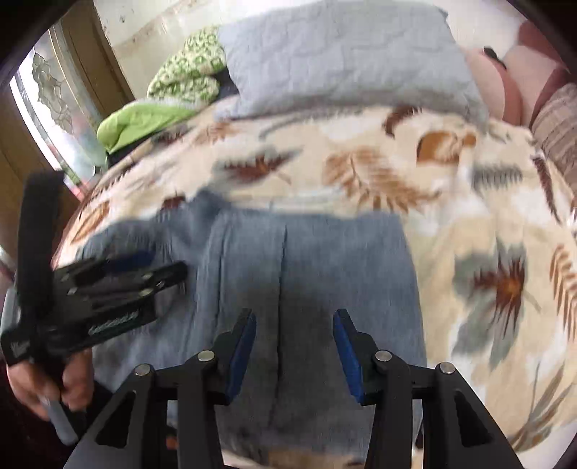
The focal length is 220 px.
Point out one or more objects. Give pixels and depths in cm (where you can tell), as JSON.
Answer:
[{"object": "jeans", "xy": [310, 274], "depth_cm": 17.7}, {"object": "plain lime green cloth", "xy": [140, 122], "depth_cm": 45.8}, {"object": "pink cushion", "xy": [505, 83]}, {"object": "grey-blue pillow", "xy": [343, 58]}]

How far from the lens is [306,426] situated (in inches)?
4.57

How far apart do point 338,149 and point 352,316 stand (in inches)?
10.14

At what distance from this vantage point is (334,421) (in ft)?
0.377

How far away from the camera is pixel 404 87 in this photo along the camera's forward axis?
1.040 feet

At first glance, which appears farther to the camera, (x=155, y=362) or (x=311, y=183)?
(x=311, y=183)

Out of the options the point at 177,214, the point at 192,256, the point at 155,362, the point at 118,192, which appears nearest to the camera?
the point at 155,362

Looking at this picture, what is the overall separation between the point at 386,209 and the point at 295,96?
338 mm

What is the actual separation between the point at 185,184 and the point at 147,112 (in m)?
0.407

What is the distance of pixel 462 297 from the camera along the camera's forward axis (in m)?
0.147

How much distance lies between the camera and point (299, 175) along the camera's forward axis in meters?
0.283

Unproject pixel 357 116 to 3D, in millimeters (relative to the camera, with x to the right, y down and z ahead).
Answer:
(129, -274, 365)

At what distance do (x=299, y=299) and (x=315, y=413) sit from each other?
3.42 inches

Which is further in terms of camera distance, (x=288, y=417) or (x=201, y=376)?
(x=288, y=417)

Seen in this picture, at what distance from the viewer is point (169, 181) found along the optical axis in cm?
34.5

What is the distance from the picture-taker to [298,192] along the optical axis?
0.857ft

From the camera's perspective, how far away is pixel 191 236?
0.226 m

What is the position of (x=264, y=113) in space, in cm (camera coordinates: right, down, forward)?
(-6.2, -31.5, 42.0)
